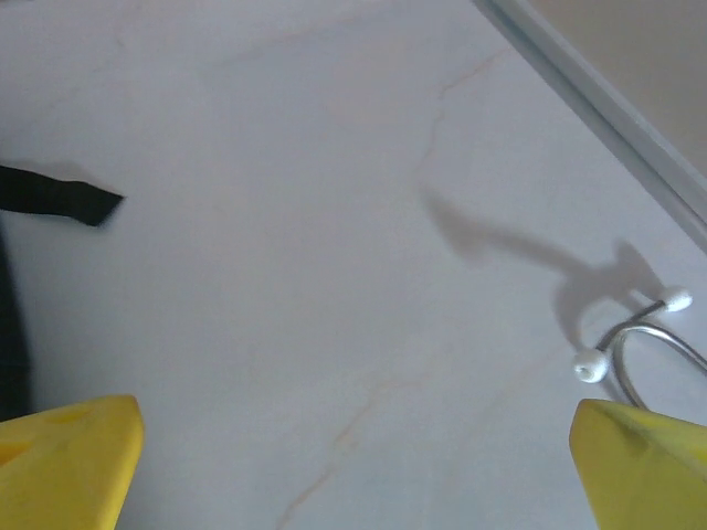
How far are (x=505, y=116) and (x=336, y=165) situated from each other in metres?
0.110

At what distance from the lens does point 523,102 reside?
270mm

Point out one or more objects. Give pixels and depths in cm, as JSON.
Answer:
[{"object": "stethoscope", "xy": [588, 366], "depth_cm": 17.3}]

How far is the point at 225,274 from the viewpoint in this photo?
0.220 metres

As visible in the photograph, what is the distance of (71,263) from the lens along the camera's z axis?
0.224m

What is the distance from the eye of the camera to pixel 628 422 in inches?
3.07

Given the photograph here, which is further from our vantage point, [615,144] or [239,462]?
[615,144]

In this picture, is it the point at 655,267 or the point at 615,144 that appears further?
the point at 615,144

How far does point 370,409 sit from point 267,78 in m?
0.217

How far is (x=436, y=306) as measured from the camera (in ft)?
0.690

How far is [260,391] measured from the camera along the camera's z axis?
19.4 cm

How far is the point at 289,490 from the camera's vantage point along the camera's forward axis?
0.577 ft

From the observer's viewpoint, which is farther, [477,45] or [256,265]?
[477,45]

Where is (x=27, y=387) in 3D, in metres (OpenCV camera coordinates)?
(-0.148, 0.057, 0.196)

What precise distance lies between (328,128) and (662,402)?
22.0 cm

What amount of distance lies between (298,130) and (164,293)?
0.403 feet

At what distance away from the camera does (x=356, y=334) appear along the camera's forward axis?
0.673 feet

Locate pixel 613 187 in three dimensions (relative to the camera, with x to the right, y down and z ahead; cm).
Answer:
(14.7, -4.3, 24.0)
